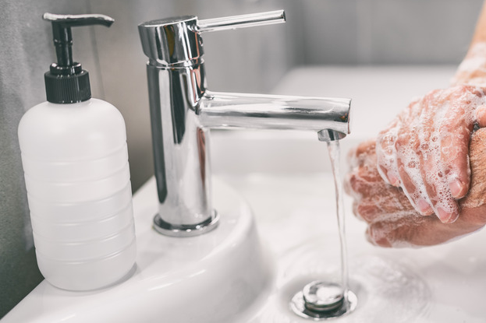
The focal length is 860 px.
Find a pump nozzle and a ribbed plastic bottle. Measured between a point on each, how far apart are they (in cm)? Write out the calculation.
Pump nozzle: pixel (65, 67), depth ≈ 56.0 cm
Ribbed plastic bottle: pixel (77, 174), depth ≈ 55.8 cm
Difference across the image ≈ 7.0 cm
Depth difference = 56.0 - 55.8 = 0.2 cm
Straight-line distance = √(difference across the image² + depth difference²) = √(7.0² + 0.2²) = 7.0 cm
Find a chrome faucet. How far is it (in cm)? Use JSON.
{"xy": [207, 113], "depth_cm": 63.9}
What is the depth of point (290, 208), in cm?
83.3
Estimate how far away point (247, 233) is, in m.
0.678
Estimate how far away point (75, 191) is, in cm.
56.1
